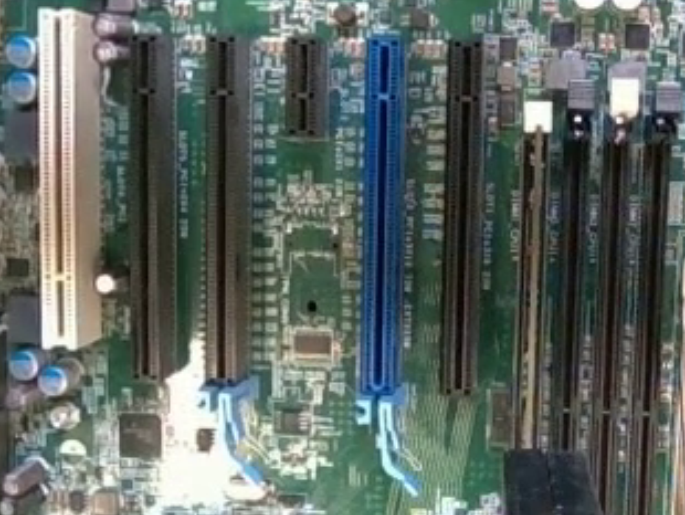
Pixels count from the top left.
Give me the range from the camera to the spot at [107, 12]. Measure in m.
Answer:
Roughly 0.232 m.
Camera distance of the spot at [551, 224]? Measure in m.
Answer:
About 0.216 m.
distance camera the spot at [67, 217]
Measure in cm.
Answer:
22.7 cm.
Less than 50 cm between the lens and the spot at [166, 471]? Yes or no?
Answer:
Yes
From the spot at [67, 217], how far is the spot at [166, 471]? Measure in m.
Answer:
I'd say 0.073 m.
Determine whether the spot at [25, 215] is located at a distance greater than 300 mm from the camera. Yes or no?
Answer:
No
